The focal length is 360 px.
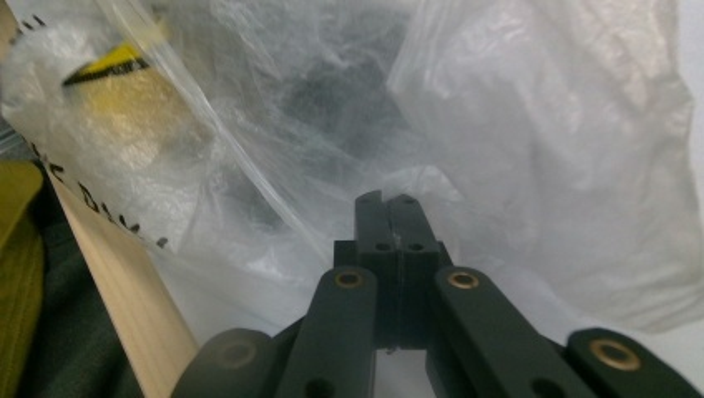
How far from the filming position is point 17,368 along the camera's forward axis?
0.19 meters

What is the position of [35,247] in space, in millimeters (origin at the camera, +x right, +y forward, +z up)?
(-201, 228, -31)

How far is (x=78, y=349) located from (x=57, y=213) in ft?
0.38

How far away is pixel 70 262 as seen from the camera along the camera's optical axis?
0.23 m

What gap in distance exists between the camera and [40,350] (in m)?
0.20

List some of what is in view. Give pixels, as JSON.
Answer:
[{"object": "film", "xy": [533, 150]}]

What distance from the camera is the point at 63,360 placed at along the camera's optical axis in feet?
0.65

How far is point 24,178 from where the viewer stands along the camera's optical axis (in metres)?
0.27

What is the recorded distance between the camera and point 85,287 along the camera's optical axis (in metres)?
0.22

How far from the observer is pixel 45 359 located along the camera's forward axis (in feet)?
0.65

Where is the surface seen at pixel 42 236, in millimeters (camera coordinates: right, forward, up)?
(-211, 245, -26)

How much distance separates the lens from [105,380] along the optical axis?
19.3 centimetres
